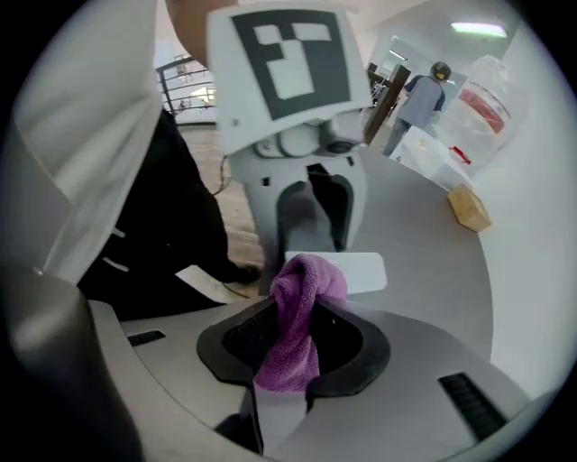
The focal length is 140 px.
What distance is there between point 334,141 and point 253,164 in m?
0.057

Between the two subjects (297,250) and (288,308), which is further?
(297,250)

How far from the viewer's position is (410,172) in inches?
13.04

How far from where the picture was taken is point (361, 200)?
0.132 m

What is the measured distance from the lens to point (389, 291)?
165 millimetres

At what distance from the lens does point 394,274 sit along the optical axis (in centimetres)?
17.7

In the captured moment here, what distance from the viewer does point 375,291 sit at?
163mm

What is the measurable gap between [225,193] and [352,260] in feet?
4.127

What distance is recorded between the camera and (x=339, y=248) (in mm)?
165

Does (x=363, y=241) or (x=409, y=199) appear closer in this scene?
(x=363, y=241)

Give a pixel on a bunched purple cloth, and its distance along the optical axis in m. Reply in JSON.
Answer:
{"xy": [298, 333], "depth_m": 0.087}

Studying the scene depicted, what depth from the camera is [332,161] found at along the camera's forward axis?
10.7 centimetres

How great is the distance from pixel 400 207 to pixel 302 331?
0.299 m

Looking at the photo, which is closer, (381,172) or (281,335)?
(281,335)

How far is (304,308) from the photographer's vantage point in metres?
0.090

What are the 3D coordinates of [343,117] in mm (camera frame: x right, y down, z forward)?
(30, -67, 66)

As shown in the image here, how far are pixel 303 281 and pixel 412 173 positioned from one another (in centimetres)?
48.7

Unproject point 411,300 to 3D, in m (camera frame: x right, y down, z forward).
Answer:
(0.188, 0.114, 0.161)

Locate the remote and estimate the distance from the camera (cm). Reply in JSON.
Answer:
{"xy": [356, 272], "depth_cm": 15.9}

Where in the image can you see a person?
[427, 91]
